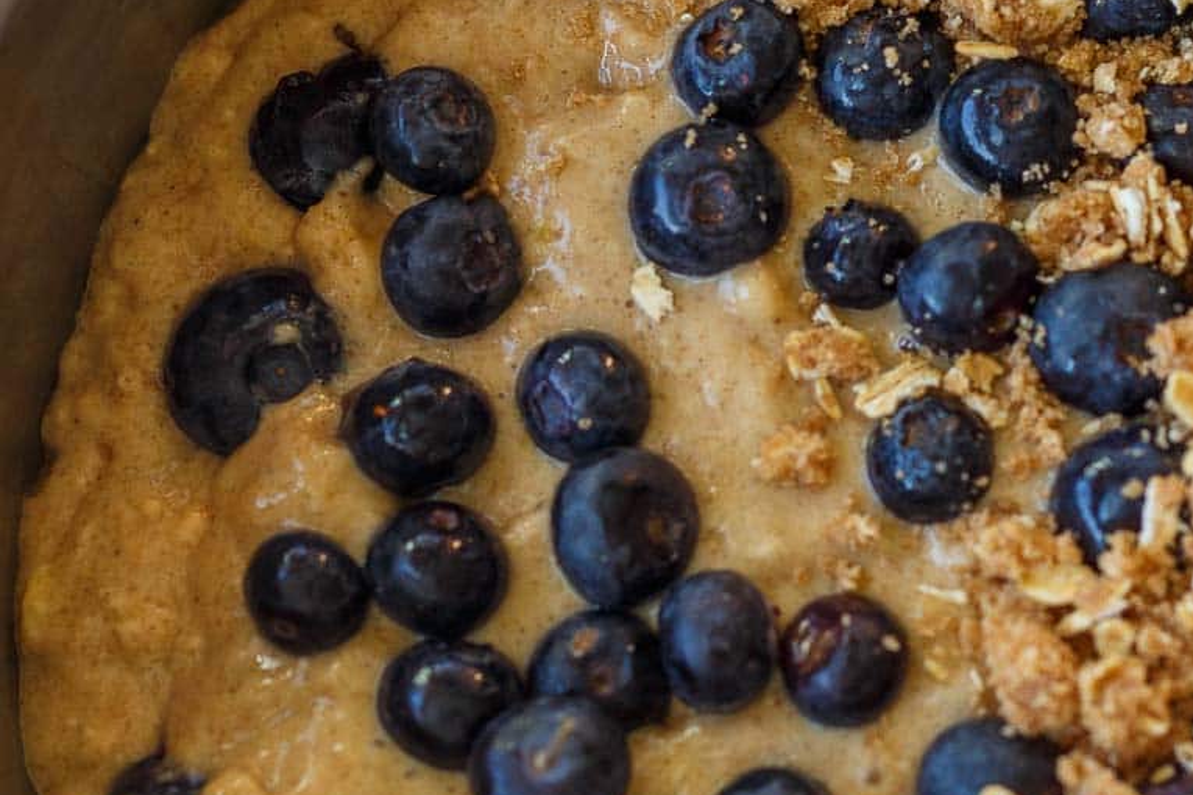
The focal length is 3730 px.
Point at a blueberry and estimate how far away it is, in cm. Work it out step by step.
Pixel: (248, 354)
Edge pixels: (178, 421), (312, 289)
Size in the image = √((312 − 178)² + (421 − 289)²) = 188 px
Actual size ≈ 1.8 cm
Depth = focal length × actual size / size in the image = 3730 × 1.8 / 188 = 35.7 cm
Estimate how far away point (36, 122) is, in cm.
35.3
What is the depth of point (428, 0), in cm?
36.4
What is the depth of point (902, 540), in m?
0.34
